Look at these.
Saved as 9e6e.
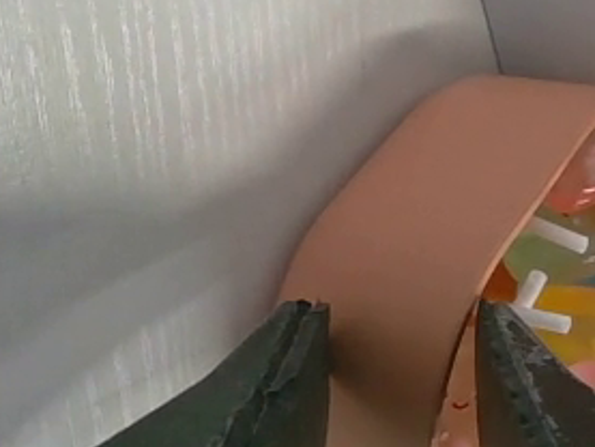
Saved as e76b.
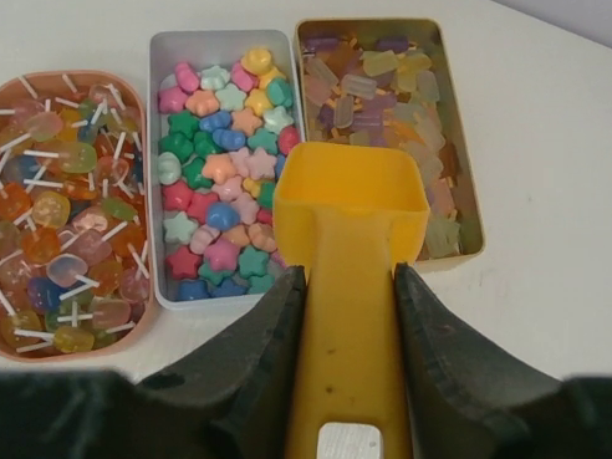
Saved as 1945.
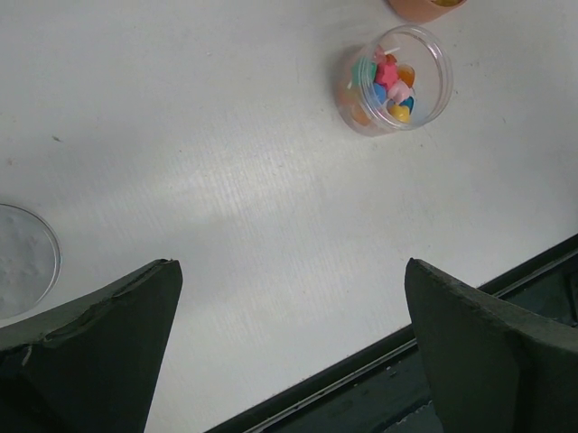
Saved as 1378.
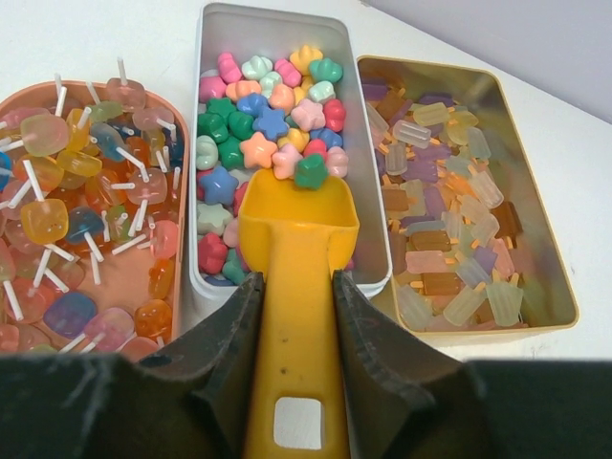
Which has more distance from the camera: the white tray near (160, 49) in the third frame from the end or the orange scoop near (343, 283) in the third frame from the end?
white tray
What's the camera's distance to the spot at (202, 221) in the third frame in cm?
33
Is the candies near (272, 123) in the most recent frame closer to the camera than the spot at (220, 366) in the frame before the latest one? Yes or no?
yes
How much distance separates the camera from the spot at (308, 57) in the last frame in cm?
27
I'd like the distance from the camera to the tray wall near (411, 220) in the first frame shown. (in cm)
16
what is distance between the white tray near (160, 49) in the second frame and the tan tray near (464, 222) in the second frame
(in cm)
25
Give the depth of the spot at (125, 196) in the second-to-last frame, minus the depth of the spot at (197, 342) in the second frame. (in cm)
-6
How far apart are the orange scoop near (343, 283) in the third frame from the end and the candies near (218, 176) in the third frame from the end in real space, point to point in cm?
26
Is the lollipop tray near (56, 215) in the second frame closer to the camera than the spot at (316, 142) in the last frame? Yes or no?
no
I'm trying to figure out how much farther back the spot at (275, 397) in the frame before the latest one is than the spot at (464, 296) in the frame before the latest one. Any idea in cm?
27
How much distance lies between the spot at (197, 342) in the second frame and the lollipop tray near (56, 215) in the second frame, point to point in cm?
12
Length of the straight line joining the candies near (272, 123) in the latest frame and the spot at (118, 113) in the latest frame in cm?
9
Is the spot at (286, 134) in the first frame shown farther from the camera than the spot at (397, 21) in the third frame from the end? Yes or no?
no
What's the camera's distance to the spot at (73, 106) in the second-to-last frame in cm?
30
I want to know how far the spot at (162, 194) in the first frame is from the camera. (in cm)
15
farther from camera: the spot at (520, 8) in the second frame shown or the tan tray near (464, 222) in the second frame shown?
spot at (520, 8) in the second frame shown
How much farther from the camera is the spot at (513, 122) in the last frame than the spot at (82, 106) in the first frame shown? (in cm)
15
